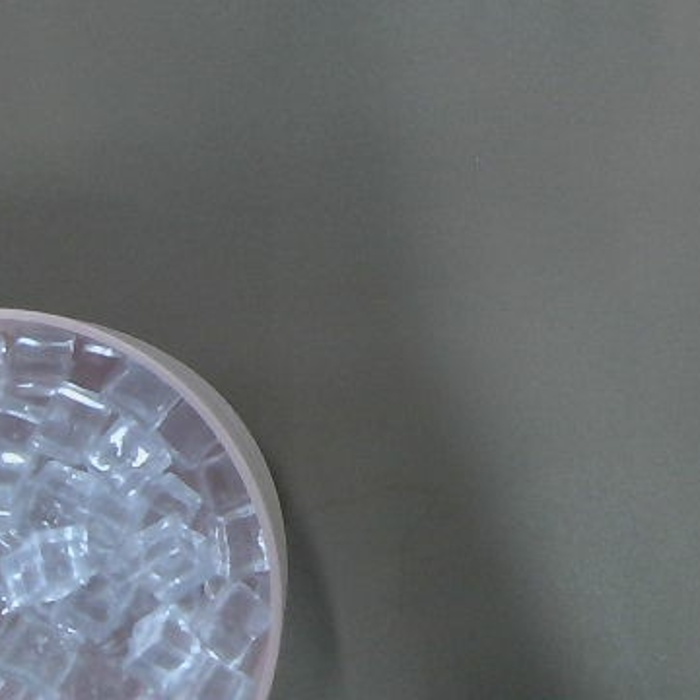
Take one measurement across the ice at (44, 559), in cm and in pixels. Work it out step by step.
True size ≈ 2.6 cm
Edge pixels: (39, 532), (53, 599)
Size in pixels = √((53 - 39)² + (599 - 532)²) = 68 px
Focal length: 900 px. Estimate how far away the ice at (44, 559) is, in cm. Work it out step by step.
Distance from the camera = focal length · true size / size in pixels = 900 · 2.6 / 68 = 34.4 cm
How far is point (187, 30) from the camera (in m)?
0.401
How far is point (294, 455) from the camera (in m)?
0.399
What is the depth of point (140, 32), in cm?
40.2
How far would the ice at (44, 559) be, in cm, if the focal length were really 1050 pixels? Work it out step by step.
Distance from the camera = focal length · true size / size in pixels = 1050 · 2.6 / 68 = 40.1 cm
